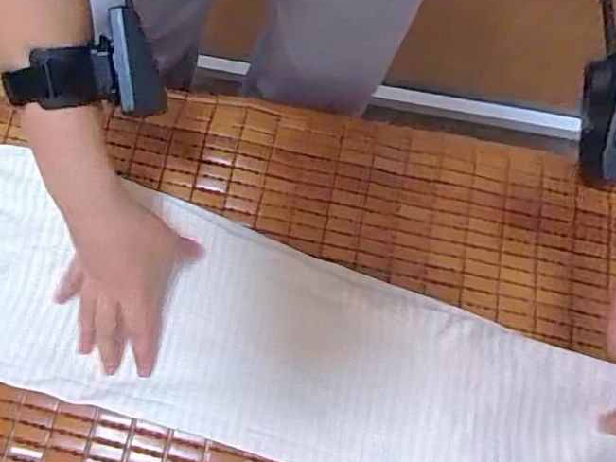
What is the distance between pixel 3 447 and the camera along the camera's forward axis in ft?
1.36

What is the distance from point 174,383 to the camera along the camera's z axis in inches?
17.30

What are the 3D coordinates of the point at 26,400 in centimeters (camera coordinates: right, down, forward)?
(-23.9, 14.5, 42.9)

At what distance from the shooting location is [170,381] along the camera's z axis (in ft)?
1.45

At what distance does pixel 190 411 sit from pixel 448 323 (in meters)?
0.22

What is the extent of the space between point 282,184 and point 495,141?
21.7 cm

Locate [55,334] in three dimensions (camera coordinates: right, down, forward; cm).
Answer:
(-21.9, 9.0, 44.2)

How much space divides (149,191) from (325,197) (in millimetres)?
166

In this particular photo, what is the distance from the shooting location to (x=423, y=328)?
0.46 metres

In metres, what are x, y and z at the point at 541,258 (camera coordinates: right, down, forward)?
(0.210, 0.028, 0.538)

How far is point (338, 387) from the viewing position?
0.46 metres

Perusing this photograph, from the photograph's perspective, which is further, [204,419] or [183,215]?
[183,215]

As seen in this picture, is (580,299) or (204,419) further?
(580,299)

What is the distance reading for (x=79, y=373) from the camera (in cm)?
43.5

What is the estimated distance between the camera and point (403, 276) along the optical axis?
514mm

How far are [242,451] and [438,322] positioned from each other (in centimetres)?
19.1

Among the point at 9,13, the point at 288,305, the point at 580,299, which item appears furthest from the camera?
the point at 580,299

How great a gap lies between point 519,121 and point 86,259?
0.47m

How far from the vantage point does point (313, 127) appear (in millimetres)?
556

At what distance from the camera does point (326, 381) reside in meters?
0.46

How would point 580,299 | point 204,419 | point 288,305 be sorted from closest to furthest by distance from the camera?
point 204,419 → point 288,305 → point 580,299
